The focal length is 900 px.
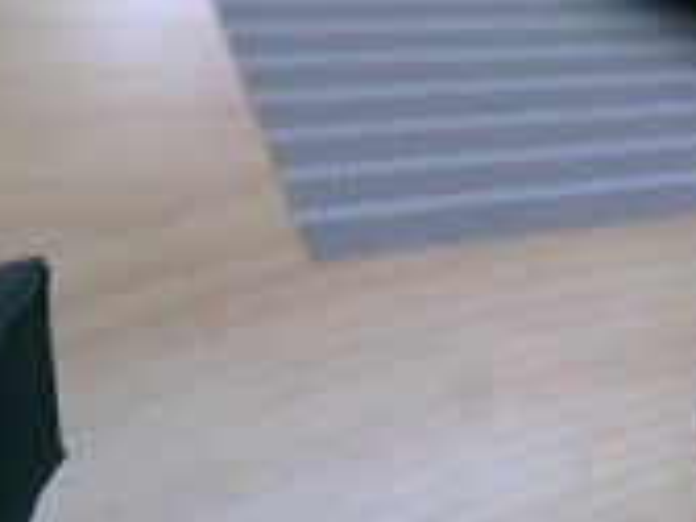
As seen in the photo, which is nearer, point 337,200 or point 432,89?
point 337,200

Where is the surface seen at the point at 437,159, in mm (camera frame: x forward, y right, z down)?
(233, 23, -26)

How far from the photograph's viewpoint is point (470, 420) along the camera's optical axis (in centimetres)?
19.1

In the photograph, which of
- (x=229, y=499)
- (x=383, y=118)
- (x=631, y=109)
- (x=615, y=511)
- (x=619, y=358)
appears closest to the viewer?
(x=229, y=499)

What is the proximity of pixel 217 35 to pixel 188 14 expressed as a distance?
1.0cm

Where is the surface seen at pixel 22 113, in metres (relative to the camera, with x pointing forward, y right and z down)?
(0.203, -0.075, -0.034)

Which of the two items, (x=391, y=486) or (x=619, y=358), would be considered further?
(x=619, y=358)

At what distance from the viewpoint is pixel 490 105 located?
25.1 centimetres

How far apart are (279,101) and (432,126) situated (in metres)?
0.042

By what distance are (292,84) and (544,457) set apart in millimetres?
113

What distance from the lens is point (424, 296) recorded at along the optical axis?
207mm

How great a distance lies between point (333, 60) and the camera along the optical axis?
244mm

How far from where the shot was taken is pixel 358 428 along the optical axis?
0.182 m

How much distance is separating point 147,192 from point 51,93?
0.117 feet

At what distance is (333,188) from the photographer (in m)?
0.217

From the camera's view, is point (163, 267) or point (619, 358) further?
point (619, 358)

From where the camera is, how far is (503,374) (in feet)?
0.656

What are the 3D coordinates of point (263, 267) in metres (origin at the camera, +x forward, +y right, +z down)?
(0.198, -0.019, 0.001)

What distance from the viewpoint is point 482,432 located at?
190mm

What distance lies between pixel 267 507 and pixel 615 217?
4.95 inches

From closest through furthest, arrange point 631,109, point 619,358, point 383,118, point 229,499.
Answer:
1. point 229,499
2. point 619,358
3. point 383,118
4. point 631,109

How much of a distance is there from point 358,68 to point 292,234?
6.3 cm

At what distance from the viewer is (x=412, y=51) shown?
255 millimetres
